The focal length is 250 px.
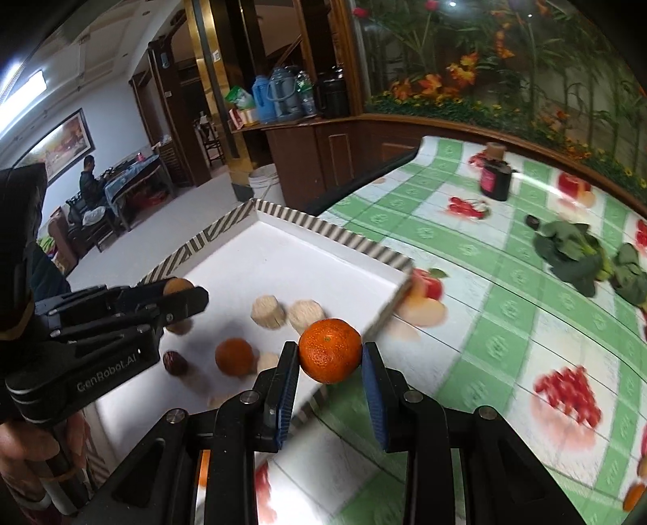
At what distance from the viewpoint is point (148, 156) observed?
3176 mm

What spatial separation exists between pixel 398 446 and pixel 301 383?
0.124 meters

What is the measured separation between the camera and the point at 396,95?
96.0cm

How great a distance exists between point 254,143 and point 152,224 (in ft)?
5.951

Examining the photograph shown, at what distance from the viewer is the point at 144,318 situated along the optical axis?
0.102m

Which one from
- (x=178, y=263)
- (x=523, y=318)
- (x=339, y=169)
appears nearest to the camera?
(x=523, y=318)

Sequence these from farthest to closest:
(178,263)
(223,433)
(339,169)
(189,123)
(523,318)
(189,123), (339,169), (178,263), (523,318), (223,433)

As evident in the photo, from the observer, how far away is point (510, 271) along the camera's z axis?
0.729ft

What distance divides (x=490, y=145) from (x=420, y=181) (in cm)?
14.9

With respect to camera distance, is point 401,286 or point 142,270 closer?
point 401,286

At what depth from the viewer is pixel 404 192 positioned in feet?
1.216

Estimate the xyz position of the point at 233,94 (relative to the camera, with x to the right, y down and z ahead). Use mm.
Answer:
(-650, -1365, 1283)

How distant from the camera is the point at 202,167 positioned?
3.072 m

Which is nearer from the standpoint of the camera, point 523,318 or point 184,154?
point 523,318

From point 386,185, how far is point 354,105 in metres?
1.060

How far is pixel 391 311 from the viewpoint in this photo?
0.208 metres

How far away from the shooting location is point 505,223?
0.282 meters

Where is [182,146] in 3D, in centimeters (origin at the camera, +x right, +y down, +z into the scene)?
(-198.6, -196.2, 265.3)

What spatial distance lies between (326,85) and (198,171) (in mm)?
2816

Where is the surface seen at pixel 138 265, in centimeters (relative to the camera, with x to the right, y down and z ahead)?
(-179.6, -21.0, 189.4)

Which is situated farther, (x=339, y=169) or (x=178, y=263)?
(x=339, y=169)

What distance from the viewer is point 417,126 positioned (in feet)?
3.131

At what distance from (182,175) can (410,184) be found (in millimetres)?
3781
